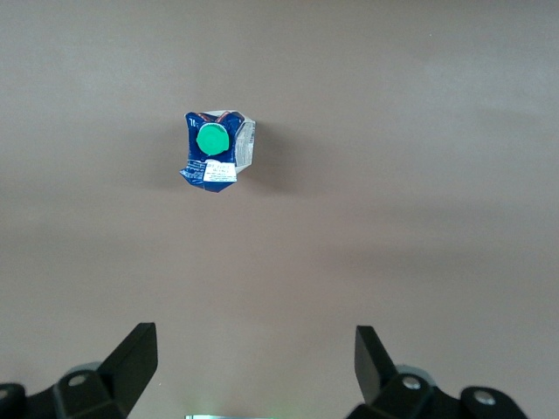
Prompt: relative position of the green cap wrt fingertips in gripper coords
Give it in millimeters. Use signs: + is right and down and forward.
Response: (-60, -112, 206)

